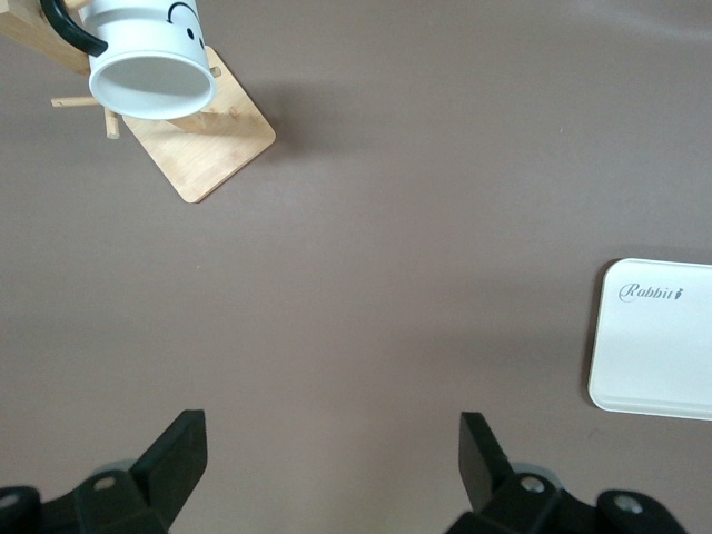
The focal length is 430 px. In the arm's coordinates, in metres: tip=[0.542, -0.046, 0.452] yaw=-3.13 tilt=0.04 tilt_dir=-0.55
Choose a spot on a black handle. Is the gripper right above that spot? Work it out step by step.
Black handle: at (60, 21)
Spot straight below the gripper: (364, 294)
Offset right in the image ≈ -0.186 m
Offset up in the image ≈ 0.220 m
Image right, in the arm's axes = (cos(yaw), sin(yaw)) = (cos(-3.13), sin(-3.13)) = (-1.000, -0.012)
Image up, in the arm's axes = (-sin(yaw), cos(yaw)) = (0.012, -1.000)
Move = offset right × image right + offset up × image up = -0.186 × (-1.000, -0.012) + 0.220 × (0.012, -1.000) = (0.189, -0.218) m
New position = tip + move = (0.542, -0.046) + (0.189, -0.218) = (0.731, -0.264) m
Length of the move = √(0.189² + (-0.218)²) = 0.289 m
Lined up (within 0.02 m)? 0.289 ≥ 0.02, so no
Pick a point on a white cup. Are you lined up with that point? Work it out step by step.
White cup: at (145, 45)
Spot straight below the gripper: (364, 294)
Offset right in the image ≈ -0.143 m
Offset up in the image ≈ 0.215 m
Image right, in the arm's axes = (cos(yaw), sin(yaw)) = (cos(-3.13), sin(-3.13)) = (-1.000, -0.012)
Image up, in the arm's axes = (-sin(yaw), cos(yaw)) = (0.012, -1.000)
Move = offset right × image right + offset up × image up = -0.143 × (-1.000, -0.012) + 0.215 × (0.012, -1.000) = (0.146, -0.213) m
New position = tip + move = (0.542, -0.046) + (0.146, -0.213) = (0.688, -0.259) m
Length of the move = √(0.146² + (-0.213)²) = 0.258 m
Lined up (within 0.02 m)? 0.258 ≥ 0.02, so no
